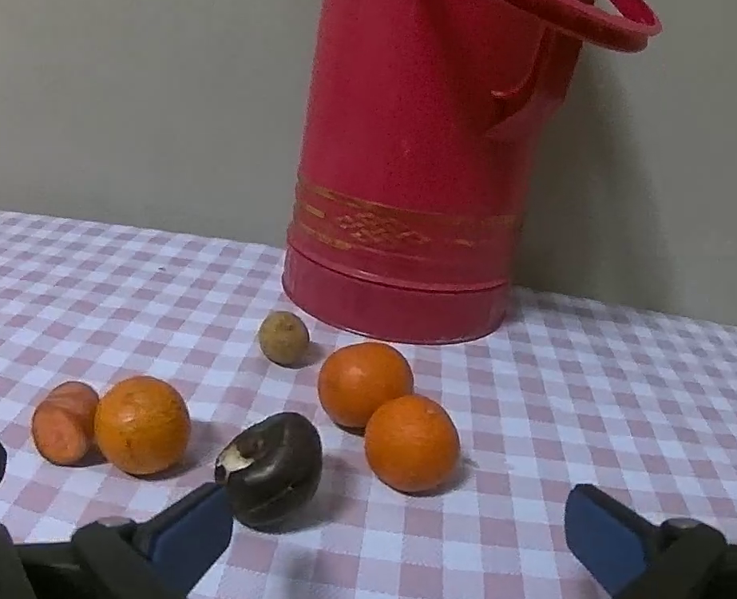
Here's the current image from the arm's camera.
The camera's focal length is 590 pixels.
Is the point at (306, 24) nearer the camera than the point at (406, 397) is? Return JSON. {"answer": false}
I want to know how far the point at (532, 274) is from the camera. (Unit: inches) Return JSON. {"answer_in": 18.8}
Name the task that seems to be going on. Picking up fruits or vegetables
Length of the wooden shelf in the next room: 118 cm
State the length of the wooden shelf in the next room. The wooden shelf in the next room is 118 cm long.
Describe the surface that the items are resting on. They are on a table covered with a pink and white checkered cloth.
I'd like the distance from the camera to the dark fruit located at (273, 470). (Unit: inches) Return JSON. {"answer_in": 7.5}
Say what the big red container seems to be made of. The red container seems to be made of plastic.
